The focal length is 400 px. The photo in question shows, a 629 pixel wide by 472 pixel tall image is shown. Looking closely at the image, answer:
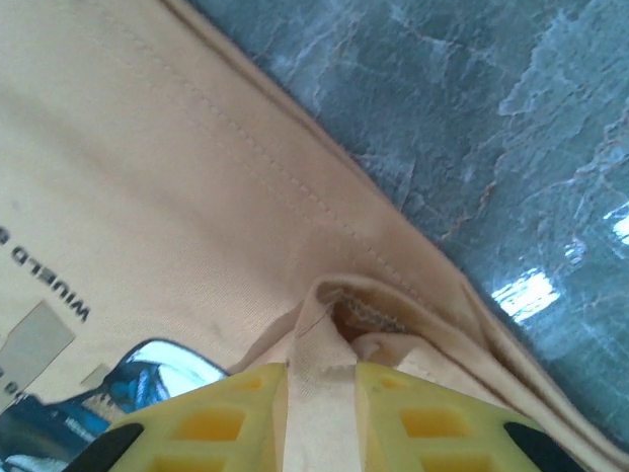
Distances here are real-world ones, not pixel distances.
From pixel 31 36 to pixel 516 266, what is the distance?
0.132 m

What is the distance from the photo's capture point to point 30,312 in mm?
140

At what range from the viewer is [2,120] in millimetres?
112

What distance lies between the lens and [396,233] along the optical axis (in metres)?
0.096

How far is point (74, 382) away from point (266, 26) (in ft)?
0.472

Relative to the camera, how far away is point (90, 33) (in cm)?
9.5

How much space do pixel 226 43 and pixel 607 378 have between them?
123mm

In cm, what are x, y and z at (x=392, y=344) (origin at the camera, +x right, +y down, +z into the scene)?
(2.0, 2.9, 10.4)

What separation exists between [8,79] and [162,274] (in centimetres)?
6.6

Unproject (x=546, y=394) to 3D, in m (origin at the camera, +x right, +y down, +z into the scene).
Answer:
(0.060, 0.041, 0.101)

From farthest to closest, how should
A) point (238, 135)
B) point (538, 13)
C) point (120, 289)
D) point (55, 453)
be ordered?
point (55, 453) → point (120, 289) → point (238, 135) → point (538, 13)

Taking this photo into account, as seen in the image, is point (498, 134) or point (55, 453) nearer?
point (498, 134)

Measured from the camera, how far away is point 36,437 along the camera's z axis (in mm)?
170

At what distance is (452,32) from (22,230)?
0.135m

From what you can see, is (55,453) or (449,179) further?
(55,453)

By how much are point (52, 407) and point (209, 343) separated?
3.37 inches

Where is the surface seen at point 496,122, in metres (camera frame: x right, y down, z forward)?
(0.038, -0.024, 0.082)

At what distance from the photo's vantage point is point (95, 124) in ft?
0.344

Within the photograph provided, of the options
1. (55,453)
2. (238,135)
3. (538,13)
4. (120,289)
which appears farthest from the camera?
(55,453)

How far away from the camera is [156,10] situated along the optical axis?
3.53 inches

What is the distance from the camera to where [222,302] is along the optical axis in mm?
118

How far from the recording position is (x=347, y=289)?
0.103m

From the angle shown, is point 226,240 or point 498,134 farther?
point 226,240
